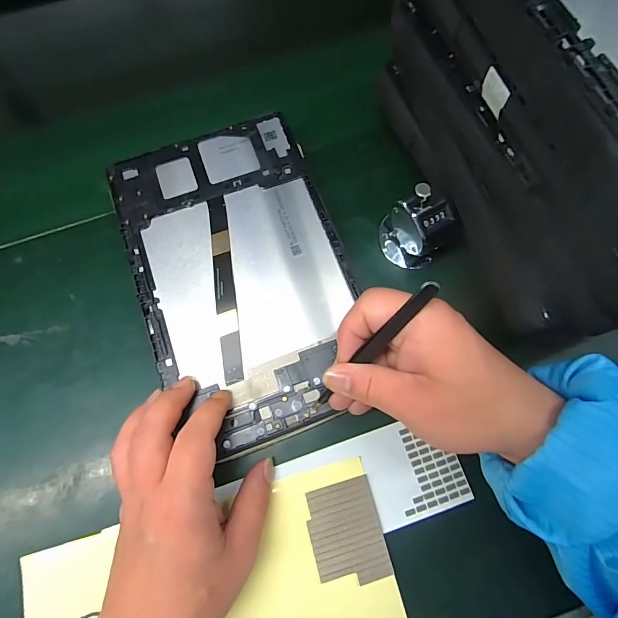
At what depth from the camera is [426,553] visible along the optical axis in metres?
0.258

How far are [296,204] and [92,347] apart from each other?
191 mm

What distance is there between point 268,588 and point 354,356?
162 mm

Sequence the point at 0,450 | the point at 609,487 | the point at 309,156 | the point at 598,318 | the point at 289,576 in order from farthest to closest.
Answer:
the point at 309,156, the point at 0,450, the point at 289,576, the point at 598,318, the point at 609,487

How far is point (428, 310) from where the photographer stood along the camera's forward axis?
7.83 inches

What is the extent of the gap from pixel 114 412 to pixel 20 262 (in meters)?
0.151

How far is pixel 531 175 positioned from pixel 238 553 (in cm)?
26.3

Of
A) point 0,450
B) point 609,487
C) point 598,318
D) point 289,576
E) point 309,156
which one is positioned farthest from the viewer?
point 309,156

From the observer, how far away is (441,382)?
197mm

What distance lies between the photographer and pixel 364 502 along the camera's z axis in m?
0.264

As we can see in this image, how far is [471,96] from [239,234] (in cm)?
17.7

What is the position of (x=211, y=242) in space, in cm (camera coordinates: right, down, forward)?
(-7.4, -5.0, 29.1)

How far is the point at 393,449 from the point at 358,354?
0.097 m

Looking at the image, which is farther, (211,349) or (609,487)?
(211,349)

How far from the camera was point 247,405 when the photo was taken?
257mm

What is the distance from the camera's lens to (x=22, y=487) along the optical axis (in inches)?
10.59

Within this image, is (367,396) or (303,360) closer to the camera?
(367,396)

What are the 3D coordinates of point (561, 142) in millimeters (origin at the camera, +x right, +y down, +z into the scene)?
(118, -78, 181)

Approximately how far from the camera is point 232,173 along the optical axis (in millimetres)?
306

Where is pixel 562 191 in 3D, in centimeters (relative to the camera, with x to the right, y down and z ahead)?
(12.4, -5.7, 18.8)

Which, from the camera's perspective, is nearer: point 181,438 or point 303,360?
point 181,438

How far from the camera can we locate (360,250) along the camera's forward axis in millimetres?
317

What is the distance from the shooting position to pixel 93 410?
0.931 ft
